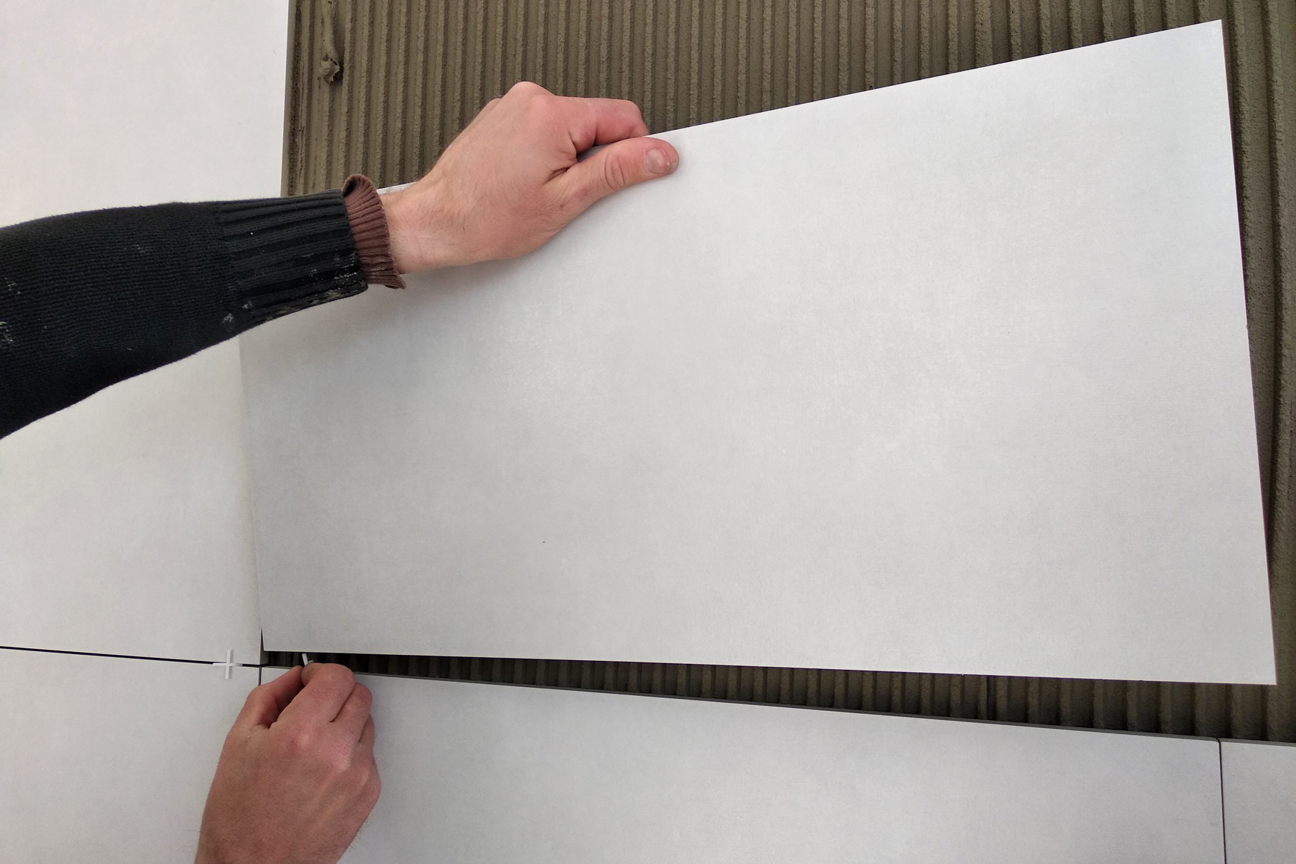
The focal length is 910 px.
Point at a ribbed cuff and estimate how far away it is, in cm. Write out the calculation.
Pixel: (289, 254)
Opposite edges: (230, 258), (355, 250)
Size in pixels = √((355 - 230)² + (258 - 250)²) = 125 px
Real size ≈ 7.4 cm
Distance from the camera = focal length · real size / size in pixels = 910 · 7.4 / 125 = 53.9 cm
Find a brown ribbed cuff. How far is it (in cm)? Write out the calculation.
Pixel: (369, 232)
Opposite edges: (353, 174), (388, 286)
Size in pixels = √((388 - 353)² + (286 - 174)²) = 117 px
Real size ≈ 7.1 cm
Distance from the camera = focal length · real size / size in pixels = 910 · 7.1 / 117 = 55.2 cm
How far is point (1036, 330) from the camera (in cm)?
45.0
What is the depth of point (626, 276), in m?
0.520
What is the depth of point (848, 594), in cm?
47.3
